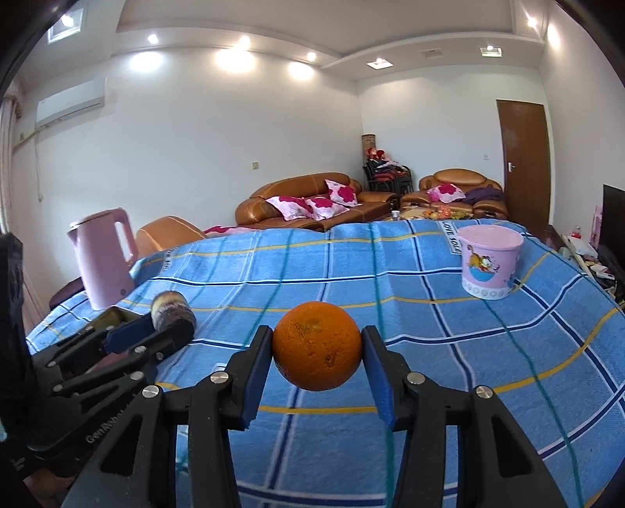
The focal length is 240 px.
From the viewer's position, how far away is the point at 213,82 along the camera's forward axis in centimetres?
196.4

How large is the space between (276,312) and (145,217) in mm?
2289

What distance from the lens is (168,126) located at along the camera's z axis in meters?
1.79

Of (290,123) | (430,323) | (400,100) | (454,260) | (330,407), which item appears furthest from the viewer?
(400,100)

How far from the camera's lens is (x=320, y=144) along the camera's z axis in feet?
10.93

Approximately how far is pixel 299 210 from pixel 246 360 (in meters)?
2.36

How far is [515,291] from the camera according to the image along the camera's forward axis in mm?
255

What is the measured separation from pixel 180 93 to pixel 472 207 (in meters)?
3.66

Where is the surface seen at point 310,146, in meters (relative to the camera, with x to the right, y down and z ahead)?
(-0.066, -1.803, 3.213)

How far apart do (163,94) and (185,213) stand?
1.39 meters

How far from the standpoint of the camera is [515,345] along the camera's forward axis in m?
0.18

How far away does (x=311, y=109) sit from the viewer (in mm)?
3068

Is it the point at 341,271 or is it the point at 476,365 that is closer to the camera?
the point at 476,365

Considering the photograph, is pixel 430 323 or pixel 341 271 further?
pixel 341 271

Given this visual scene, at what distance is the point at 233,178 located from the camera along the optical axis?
2496 millimetres

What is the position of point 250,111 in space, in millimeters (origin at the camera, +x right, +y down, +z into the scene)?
(-794, -1943, 2428)

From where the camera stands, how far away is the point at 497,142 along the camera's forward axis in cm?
256.9
